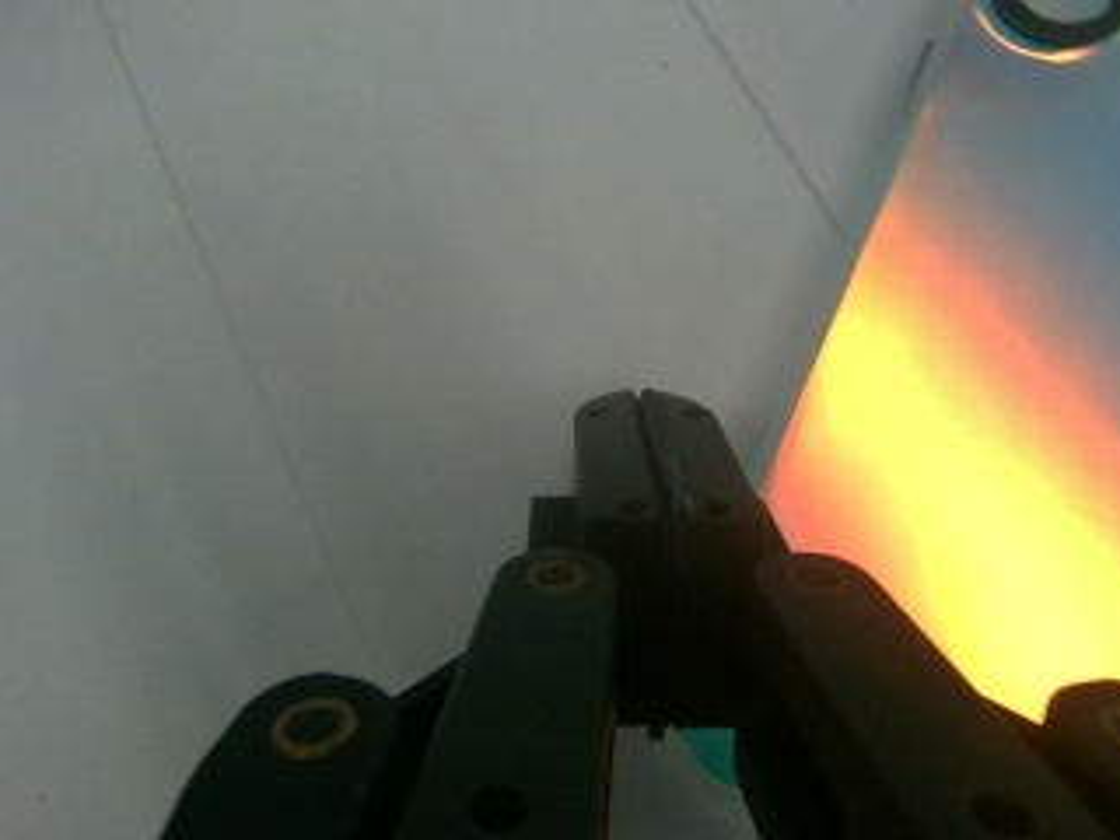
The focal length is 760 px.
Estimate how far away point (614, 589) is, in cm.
6.8
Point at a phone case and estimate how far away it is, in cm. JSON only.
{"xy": [1090, 316], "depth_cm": 10.7}
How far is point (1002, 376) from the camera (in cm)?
10.7
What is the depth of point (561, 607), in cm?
6.6
